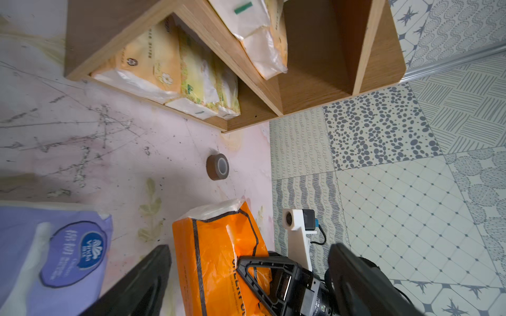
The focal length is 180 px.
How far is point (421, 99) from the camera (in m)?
0.694
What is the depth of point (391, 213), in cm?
61.4
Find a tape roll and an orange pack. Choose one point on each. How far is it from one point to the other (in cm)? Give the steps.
Tape roll: at (217, 163), depth ≈ 39.6 cm
Orange pack: at (213, 240), depth ≈ 20.2 cm
Gap in the image plane ≈ 7.9 cm
Depth gap = 39.6 - 20.2 = 19.4 cm
Distance = √(gap in the image plane² + depth gap²) = √(7.9² + 19.4²) = 20.9 cm
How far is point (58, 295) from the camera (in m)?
0.130
